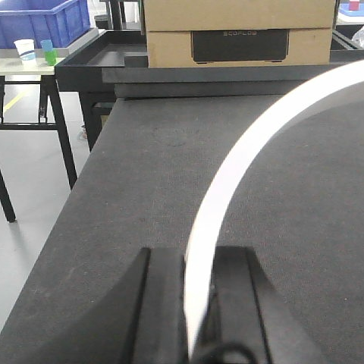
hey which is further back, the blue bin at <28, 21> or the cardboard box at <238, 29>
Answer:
I'd go with the blue bin.
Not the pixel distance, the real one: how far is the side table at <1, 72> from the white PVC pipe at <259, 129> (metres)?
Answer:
Just about 1.606 metres.
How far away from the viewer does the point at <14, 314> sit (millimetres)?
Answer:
Looks like 442 millimetres.
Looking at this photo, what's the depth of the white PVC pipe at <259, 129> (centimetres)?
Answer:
Somewhere near 10.9 centimetres.
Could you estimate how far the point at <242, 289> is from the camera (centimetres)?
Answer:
Looks like 8.5 centimetres.
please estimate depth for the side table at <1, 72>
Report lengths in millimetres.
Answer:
Looks like 1477 millimetres.
